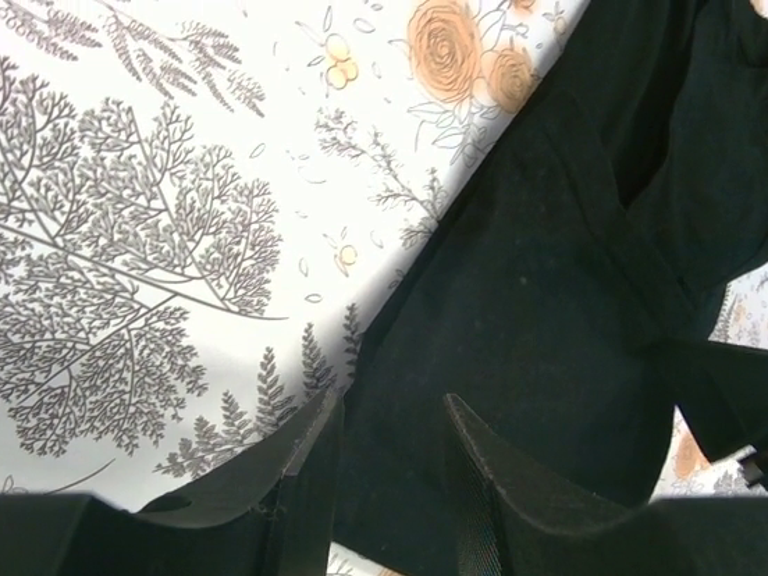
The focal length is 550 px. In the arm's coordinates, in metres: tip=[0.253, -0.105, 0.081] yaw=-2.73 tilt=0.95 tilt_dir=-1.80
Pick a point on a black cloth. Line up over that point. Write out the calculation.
Black cloth: pixel (640, 184)
Where the gripper would land: (278, 366)
Offset right in the picture ≈ 0.217 m
Offset up in the picture ≈ 0.079 m
Picture right, in the arm's axes = (cos(yaw), sin(yaw)) = (cos(-2.73), sin(-2.73)) = (-0.916, -0.400)
Picture up, in the arm's axes = (-sin(yaw), cos(yaw)) = (0.400, -0.916)
Move = offset right × picture right + offset up × picture up = 0.217 × (-0.916, -0.400) + 0.079 × (0.400, -0.916) = (-0.167, -0.159) m
Goal = tip + move = (0.253, -0.105) + (-0.167, -0.159) = (0.086, -0.264) m
Distance to move = √((-0.167)² + (-0.159)²) = 0.231 m
Lined up before the move (within 0.02 m)? 0.231 ≥ 0.02, so no
